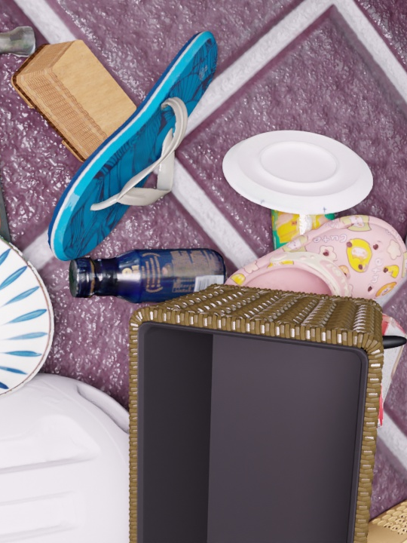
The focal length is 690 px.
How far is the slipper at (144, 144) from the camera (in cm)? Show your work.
Opposite edges: (217, 53), (51, 248)
Real size parallel to the image plane ≈ 25.5 cm
Size in the image = √((217 − 51)² + (248 − 53)²) = 256 px
Depth = focal length × real size / size in the image = 690 × 25.5 / 256 = 68.7 cm
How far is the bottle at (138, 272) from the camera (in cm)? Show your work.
Opposite edges: (68, 277), (226, 274)
Real size parallel to the image plane ≈ 16.3 cm
Size in the image = √((226 − 68)² + (277 − 274)²) = 158 px
Depth = focal length × real size / size in the image = 690 × 16.3 / 158 = 71.2 cm
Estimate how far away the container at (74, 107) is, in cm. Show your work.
Opposite edges: (35, 51), (110, 135)
Real size parallel to the image plane ≈ 11.0 cm
Size in the image = √((110 − 35)² + (135 − 51)²) = 113 px
Depth = focal length × real size / size in the image = 690 × 11.0 / 113 = 67.2 cm
